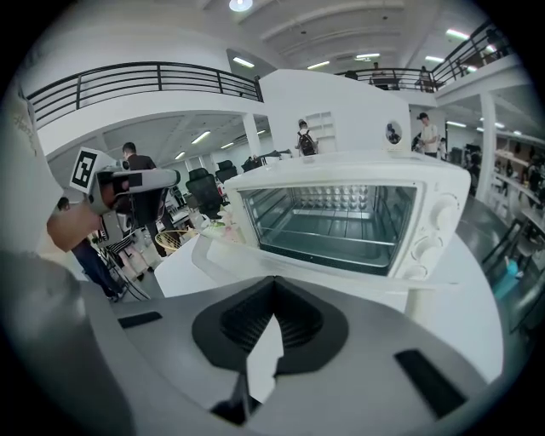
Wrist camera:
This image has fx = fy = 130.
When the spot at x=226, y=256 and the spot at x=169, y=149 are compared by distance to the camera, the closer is the spot at x=226, y=256.
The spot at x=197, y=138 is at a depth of 369 centimeters.
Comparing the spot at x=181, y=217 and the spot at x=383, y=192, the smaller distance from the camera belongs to the spot at x=383, y=192.
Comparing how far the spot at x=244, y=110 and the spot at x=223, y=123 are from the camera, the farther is the spot at x=223, y=123.
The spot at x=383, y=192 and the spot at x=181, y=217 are 259 centimeters apart.
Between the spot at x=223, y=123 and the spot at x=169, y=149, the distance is 239 centimeters.
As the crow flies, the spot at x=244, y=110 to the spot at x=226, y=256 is 387 centimeters.
